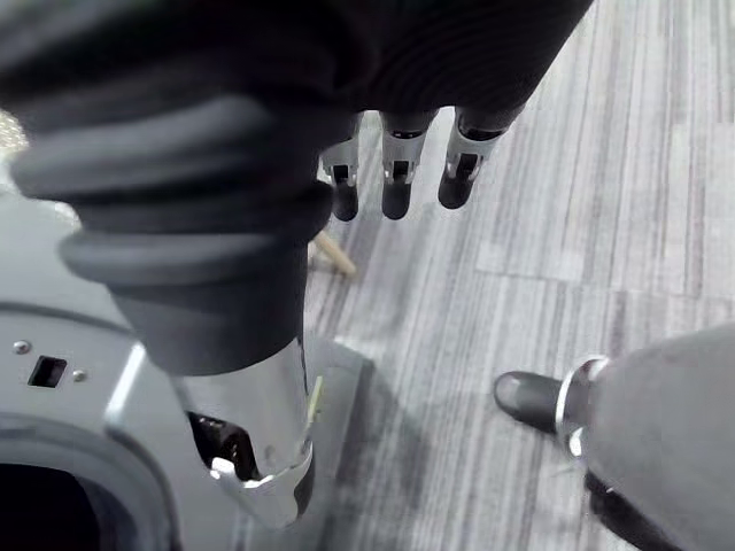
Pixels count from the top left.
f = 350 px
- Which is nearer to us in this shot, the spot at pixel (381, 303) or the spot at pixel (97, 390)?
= spot at pixel (97, 390)
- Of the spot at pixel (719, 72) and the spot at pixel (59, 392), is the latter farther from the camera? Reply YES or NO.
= NO.
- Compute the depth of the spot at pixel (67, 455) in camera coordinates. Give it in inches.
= 7.4
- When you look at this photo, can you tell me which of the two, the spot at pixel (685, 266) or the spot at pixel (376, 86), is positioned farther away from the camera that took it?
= spot at pixel (685, 266)
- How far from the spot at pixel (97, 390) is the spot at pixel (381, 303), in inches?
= 16.9
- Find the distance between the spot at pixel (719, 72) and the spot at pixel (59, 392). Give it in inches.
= 34.4
